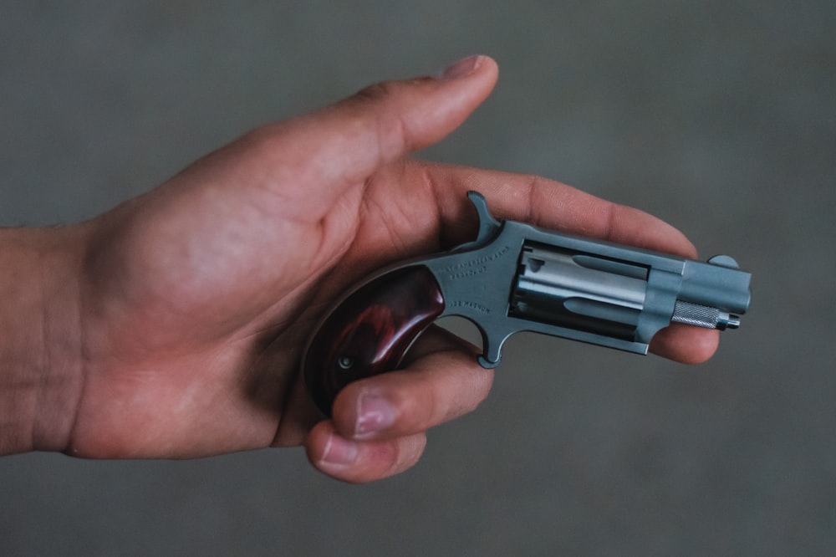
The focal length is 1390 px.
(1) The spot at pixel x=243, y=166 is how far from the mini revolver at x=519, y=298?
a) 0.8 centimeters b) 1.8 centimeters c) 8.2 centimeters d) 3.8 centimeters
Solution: c
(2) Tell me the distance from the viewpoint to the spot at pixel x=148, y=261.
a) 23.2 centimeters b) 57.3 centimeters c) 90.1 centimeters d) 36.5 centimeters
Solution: d
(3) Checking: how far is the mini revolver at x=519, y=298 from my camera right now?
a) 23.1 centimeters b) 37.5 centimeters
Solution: b
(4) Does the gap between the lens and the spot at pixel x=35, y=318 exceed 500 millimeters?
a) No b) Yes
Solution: a
